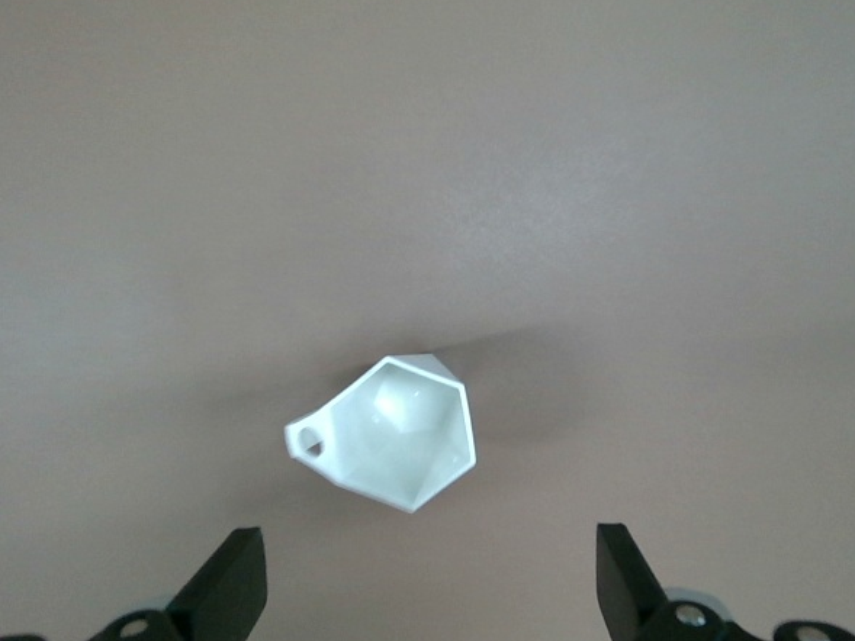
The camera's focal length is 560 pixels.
Is the arm lined up on the cup at (394,432), give or take 0.88 inches? no
How far ahead along the tool axis is the cup at (394,432) from the TCP? 8.5 inches.
